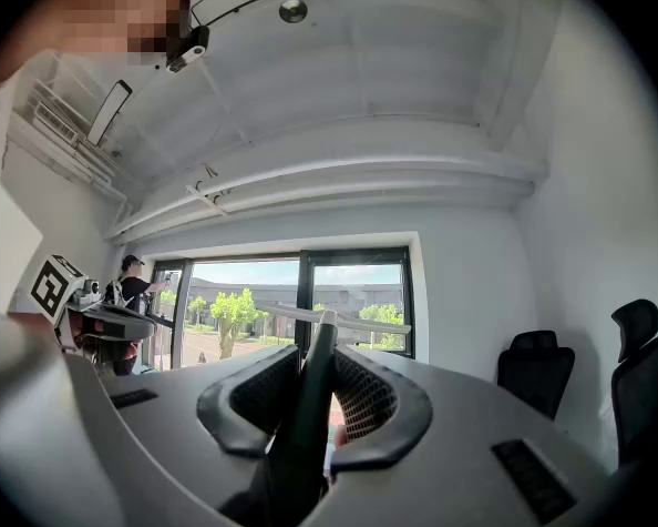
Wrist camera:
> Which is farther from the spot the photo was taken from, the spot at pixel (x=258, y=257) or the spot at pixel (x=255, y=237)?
The spot at pixel (x=258, y=257).
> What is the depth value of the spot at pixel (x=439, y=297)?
About 99.4 cm.
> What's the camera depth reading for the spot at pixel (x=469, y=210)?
About 113.7 cm.
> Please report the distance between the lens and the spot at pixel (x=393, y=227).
About 118.9 cm.
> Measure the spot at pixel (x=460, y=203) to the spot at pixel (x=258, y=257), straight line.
About 193.4 cm.
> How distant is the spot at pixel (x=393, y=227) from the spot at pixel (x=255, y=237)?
About 113.9 cm.
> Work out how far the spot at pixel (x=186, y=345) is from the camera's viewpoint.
About 158.7 cm.
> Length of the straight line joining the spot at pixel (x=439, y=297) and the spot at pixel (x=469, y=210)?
About 80.4 cm.
